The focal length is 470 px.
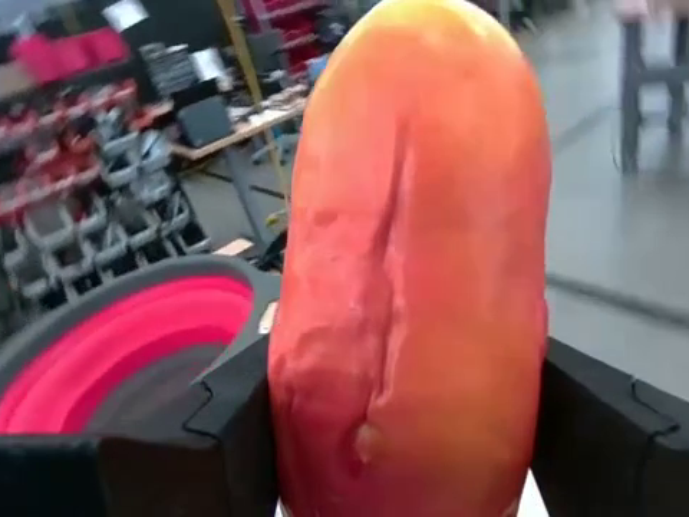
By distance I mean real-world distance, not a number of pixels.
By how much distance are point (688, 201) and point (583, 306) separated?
0.875 meters

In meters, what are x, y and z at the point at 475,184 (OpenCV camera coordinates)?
(0.020, -0.011, 0.070)

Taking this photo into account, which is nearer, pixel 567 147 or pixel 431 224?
pixel 431 224

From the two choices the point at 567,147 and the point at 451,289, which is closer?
the point at 451,289

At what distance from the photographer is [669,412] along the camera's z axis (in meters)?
0.062

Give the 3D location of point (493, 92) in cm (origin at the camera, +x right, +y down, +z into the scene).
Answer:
(2.3, -2.6, 7.1)

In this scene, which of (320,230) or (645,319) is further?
(645,319)

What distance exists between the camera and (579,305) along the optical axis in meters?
1.749

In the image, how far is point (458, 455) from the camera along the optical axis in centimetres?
7.2

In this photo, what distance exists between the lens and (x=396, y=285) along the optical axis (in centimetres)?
7.2

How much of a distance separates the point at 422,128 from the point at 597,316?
1859 mm

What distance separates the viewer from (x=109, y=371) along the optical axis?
0.374m

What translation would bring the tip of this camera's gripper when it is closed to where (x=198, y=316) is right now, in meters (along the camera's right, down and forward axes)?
(-0.134, 0.030, 0.281)

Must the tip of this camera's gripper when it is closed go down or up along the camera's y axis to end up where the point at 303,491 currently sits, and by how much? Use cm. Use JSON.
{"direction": "down", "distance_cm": 2.1}

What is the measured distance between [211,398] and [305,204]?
34mm

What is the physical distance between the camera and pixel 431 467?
2.84 inches

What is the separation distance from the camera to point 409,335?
7.1 centimetres

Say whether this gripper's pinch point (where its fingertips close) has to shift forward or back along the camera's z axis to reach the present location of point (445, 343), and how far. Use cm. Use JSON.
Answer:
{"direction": "back", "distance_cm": 3.8}

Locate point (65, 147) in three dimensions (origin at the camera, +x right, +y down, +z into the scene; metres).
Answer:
(-1.193, -0.476, 1.985)

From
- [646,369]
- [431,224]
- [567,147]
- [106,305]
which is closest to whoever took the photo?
[431,224]

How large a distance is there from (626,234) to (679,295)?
0.453 meters

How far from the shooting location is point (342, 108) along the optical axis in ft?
0.246

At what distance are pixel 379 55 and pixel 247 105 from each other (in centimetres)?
275.0

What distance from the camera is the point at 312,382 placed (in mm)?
75

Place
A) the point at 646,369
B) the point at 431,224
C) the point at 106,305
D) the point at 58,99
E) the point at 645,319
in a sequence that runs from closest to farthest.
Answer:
the point at 431,224
the point at 106,305
the point at 646,369
the point at 645,319
the point at 58,99

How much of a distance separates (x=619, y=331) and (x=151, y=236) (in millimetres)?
1999

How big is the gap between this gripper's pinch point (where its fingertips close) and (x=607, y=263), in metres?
2.087
